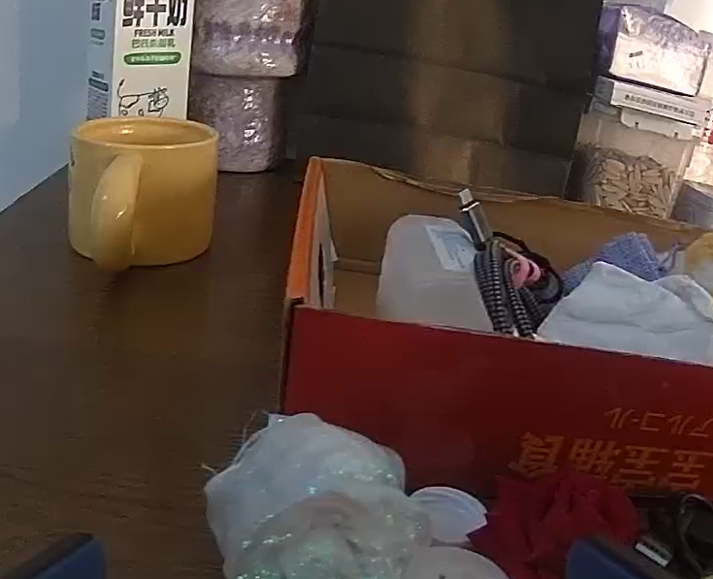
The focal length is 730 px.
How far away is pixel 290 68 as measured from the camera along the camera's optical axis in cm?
64.3

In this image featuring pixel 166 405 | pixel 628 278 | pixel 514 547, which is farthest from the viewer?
pixel 628 278

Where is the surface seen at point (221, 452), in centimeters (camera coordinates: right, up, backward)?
(-5.3, -6.4, -27.8)

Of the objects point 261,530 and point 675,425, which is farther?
point 675,425

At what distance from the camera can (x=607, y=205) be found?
2.223 feet

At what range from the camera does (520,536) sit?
222 mm

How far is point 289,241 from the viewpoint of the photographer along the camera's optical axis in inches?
20.16

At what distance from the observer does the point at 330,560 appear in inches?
7.04

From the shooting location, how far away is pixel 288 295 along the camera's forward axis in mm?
244

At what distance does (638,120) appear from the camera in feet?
2.059

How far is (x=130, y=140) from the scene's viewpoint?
0.475m

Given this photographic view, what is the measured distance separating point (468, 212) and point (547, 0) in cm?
37.1

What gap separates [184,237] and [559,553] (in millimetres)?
313

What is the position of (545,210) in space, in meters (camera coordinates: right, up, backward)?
(0.122, 0.052, -0.459)

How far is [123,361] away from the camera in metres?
0.329

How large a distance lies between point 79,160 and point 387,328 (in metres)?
0.268

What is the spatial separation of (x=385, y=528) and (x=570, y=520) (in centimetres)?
7.1

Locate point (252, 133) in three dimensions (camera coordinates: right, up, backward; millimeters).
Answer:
(-97, 148, -669)

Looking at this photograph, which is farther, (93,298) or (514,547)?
(93,298)

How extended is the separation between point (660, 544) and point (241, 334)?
230mm

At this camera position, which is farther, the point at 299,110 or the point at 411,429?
the point at 299,110

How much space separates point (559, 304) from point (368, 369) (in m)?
0.143

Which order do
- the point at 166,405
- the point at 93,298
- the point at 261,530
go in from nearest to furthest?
the point at 261,530 → the point at 166,405 → the point at 93,298
